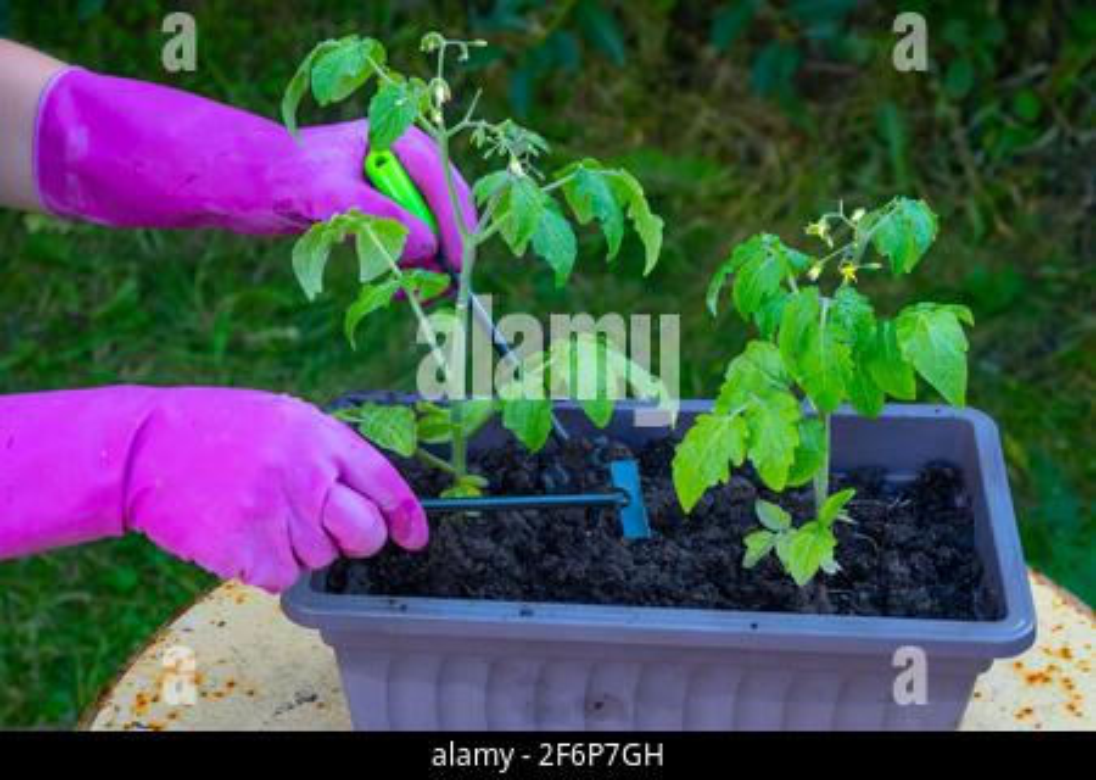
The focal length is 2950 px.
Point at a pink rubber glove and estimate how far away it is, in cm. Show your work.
Position in the image: (215, 166)
Edges: (35, 137), (473, 210)
Size in pixels = √((473 - 35)² + (210 - 137)²) = 444 px
Real size ≈ 25.0 cm
Depth = focal length · real size / size in pixels = 2950 · 25.0 / 444 = 166.1 cm
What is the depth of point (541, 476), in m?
1.548
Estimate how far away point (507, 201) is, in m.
1.457
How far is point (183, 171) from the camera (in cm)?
165.4
